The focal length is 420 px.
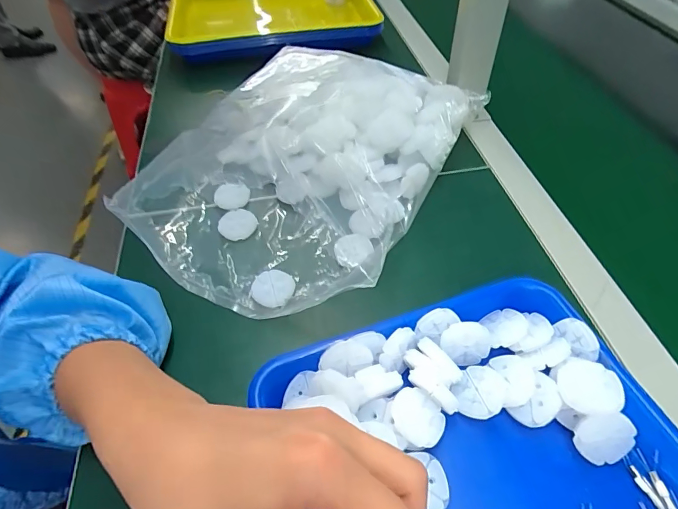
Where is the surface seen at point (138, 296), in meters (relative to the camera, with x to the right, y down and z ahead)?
(-0.152, 0.032, 0.321)

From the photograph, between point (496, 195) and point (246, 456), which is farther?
point (496, 195)

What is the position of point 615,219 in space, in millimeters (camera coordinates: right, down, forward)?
(397, -51, 606)

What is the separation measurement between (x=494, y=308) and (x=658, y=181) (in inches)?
15.84

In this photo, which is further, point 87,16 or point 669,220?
point 87,16

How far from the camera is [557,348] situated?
29.4cm

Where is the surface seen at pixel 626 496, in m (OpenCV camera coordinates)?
(0.173, 0.145, 0.254)

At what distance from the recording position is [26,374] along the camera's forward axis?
263 mm

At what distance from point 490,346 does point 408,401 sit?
0.078 m

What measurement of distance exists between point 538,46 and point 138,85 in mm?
1073

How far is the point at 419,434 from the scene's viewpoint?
0.853 feet

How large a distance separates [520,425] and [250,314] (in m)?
0.219

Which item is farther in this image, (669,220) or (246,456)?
(669,220)

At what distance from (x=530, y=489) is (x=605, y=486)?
0.151 feet

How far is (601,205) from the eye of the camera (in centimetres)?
60.0

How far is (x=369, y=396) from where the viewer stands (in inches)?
10.80

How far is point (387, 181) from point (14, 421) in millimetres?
358

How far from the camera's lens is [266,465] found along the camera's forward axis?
0.572 ft

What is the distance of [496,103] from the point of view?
0.522 m

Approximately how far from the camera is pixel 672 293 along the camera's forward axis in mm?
636

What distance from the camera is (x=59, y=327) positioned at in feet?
0.889

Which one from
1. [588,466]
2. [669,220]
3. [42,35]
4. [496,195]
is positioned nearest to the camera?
[588,466]

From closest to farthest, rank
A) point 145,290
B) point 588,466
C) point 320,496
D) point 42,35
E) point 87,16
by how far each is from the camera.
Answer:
point 320,496 → point 588,466 → point 145,290 → point 87,16 → point 42,35
